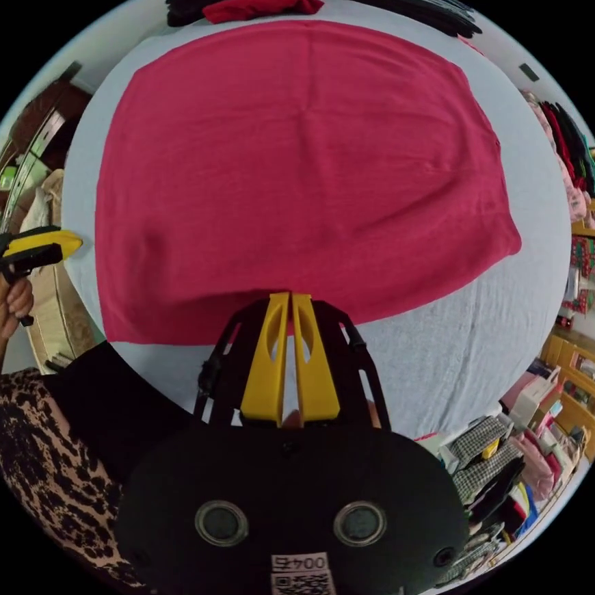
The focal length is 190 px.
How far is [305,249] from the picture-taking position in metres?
0.198

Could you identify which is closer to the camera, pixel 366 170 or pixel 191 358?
pixel 366 170

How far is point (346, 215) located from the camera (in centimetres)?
19.0

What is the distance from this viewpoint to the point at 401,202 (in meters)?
0.183

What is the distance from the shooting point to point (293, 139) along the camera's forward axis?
0.558ft

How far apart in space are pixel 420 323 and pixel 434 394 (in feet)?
0.461

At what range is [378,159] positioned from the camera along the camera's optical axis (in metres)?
0.173

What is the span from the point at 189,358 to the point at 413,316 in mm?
303

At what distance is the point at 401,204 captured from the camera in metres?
0.184

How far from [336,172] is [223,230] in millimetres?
139

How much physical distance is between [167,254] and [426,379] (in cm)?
40.1

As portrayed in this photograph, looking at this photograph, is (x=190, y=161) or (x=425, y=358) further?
(x=425, y=358)

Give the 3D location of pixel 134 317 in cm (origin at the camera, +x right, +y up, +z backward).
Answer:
(-23.7, -2.7, -21.4)

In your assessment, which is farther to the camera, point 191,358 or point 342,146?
point 191,358

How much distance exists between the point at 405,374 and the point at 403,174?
0.260 metres

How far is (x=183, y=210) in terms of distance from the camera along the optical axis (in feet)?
0.625

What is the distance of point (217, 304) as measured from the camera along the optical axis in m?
0.211

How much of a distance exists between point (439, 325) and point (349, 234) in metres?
0.177

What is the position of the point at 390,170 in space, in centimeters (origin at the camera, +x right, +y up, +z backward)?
(10.7, 14.5, -17.6)

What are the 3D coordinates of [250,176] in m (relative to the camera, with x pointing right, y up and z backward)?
(-0.050, 0.134, -0.182)

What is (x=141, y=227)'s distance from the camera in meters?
0.193
